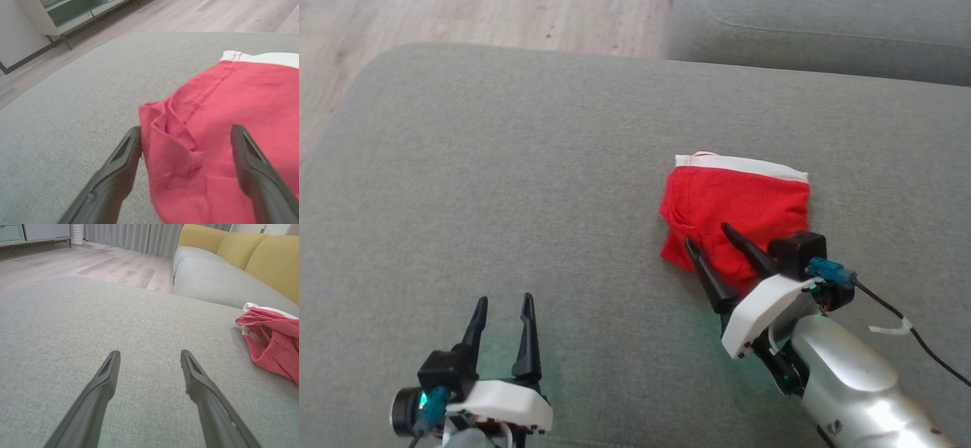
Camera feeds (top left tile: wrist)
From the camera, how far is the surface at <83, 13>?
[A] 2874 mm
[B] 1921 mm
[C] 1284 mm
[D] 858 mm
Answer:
B
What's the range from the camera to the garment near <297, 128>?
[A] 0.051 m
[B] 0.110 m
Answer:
B
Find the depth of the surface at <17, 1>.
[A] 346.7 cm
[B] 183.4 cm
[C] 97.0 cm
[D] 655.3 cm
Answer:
B
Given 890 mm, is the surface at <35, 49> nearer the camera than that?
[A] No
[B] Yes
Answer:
A
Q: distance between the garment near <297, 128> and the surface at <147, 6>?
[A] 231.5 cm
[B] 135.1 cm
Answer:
A
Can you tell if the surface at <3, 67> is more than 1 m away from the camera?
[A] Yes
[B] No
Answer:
A
